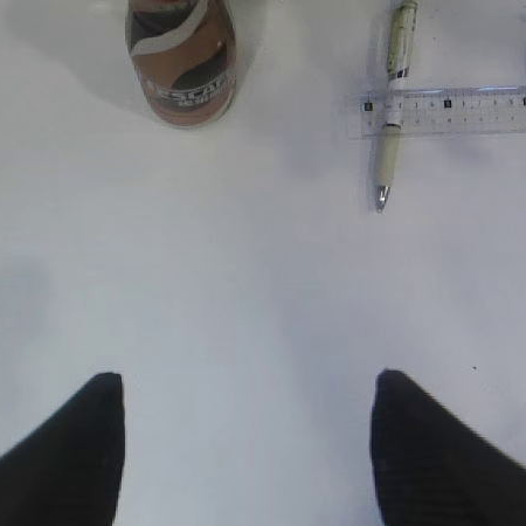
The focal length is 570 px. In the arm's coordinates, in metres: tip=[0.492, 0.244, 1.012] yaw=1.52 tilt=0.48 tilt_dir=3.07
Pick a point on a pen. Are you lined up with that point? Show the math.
Pen: at (403, 22)
Going straight down, the gripper lands at: (238, 355)
Error right in the picture ≈ 0.105 m
Error up in the picture ≈ 0.212 m
Picture right, in the arm's axes = (cos(yaw), sin(yaw)) = (cos(1.52), sin(1.52)) = (0.051, 0.999)
Picture up, in the arm's axes = (-sin(yaw), cos(yaw)) = (-0.999, 0.051)
Move = error right · picture right + error up · picture up = 0.105 · (0.051, 0.999) + 0.212 · (-0.999, 0.051) = (-0.206, 0.116) m
Goal = tip + move = (0.492, 0.244) + (-0.206, 0.116) = (0.286, 0.360) m
Length of the move = √((-0.206)² + 0.116²) = 0.236 m
Lined up (within 0.02 m)? 0.236 ≥ 0.02, so no
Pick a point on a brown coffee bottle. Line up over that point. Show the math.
Brown coffee bottle: at (180, 40)
Going straight down, the gripper lands at: (238, 355)
Error right in the picture ≈ -0.028 m
Error up in the picture ≈ 0.148 m
Picture right, in the arm's axes = (cos(yaw), sin(yaw)) = (cos(1.52), sin(1.52)) = (0.051, 0.999)
Picture up, in the arm's axes = (-sin(yaw), cos(yaw)) = (-0.999, 0.051)
Move = error right · picture right + error up · picture up = -0.028 · (0.051, 0.999) + 0.148 · (-0.999, 0.051) = (-0.149, -0.020) m
Goal = tip + move = (0.492, 0.244) + (-0.149, -0.020) = (0.343, 0.224) m
Length of the move = √((-0.149)² + (-0.020)²) = 0.150 m
Already lined up (within 0.02 m)? 0.150 ≥ 0.02, so no
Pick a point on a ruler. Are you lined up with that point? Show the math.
Ruler: at (497, 110)
Going straight down, the gripper lands at: (238, 355)
Error right in the picture ≈ 0.165 m
Error up in the picture ≈ 0.156 m
Picture right, in the arm's axes = (cos(yaw), sin(yaw)) = (cos(1.52), sin(1.52)) = (0.051, 0.999)
Picture up, in the arm's axes = (-sin(yaw), cos(yaw)) = (-0.999, 0.051)
Move = error right · picture right + error up · picture up = 0.165 · (0.051, 0.999) + 0.156 · (-0.999, 0.051) = (-0.147, 0.173) m
Goal = tip + move = (0.492, 0.244) + (-0.147, 0.173) = (0.345, 0.417) m
Length of the move = √((-0.147)² + 0.173²) = 0.227 m
Lined up (within 0.02 m)? 0.227 ≥ 0.02, so no
